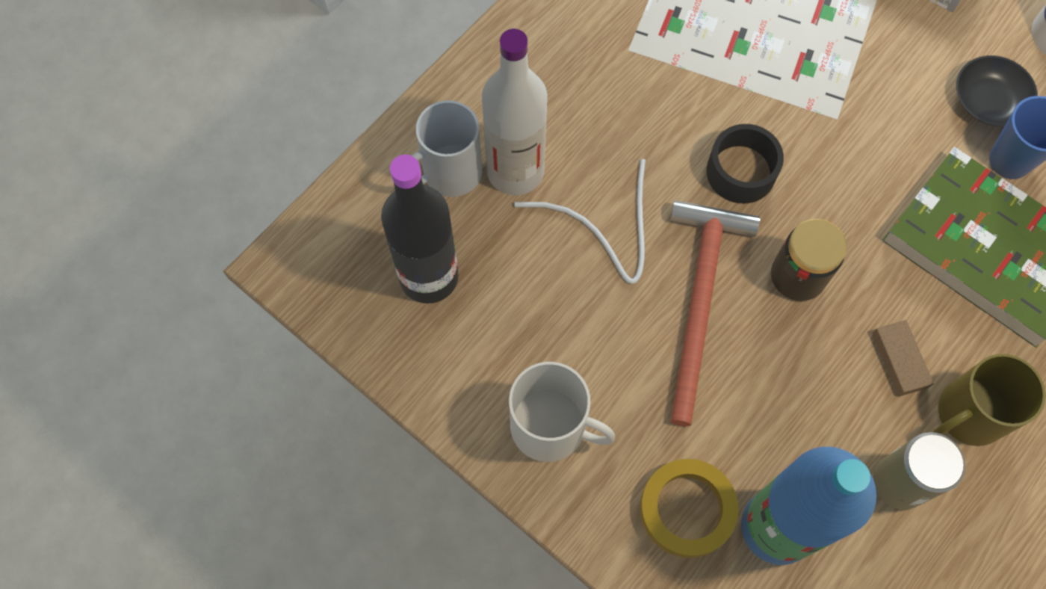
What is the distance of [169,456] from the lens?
2.216 meters

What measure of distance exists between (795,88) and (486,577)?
113.5cm

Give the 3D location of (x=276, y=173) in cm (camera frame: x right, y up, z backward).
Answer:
(-54.4, 26.8, -243.5)

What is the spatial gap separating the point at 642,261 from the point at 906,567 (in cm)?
47.8

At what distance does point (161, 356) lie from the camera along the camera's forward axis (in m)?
2.289

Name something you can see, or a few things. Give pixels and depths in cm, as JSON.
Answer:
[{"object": "mug", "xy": [997, 396], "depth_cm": 134.0}]

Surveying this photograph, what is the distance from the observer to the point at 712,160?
140.5 cm

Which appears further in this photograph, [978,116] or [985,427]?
[978,116]

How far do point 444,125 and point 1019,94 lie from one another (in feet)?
2.535

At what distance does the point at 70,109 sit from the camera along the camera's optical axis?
8.172 ft

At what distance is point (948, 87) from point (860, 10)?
0.163m

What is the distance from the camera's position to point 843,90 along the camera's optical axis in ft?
4.893

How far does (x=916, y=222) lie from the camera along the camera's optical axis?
1.391 meters

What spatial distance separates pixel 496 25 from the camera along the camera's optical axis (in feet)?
5.013

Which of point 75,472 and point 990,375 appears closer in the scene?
point 990,375

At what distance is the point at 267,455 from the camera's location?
221.7 centimetres

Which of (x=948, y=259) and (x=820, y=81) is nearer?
(x=948, y=259)

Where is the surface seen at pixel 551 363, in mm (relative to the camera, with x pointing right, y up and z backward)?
(32, -78, -1239)
